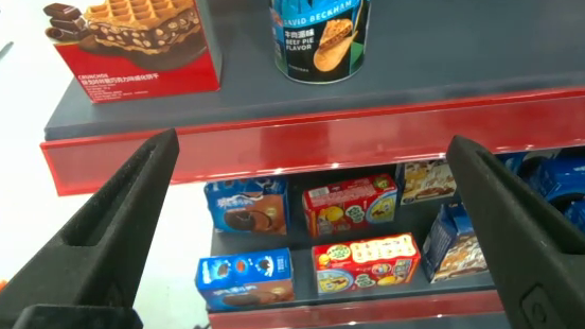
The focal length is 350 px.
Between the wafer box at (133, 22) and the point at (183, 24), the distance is 0.030 metres.
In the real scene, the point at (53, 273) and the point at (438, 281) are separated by 0.554 metres, point to point.
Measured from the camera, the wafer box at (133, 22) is 0.204 metres away.
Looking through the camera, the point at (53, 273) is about 0.069 metres away.
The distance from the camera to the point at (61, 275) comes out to 0.069 metres.
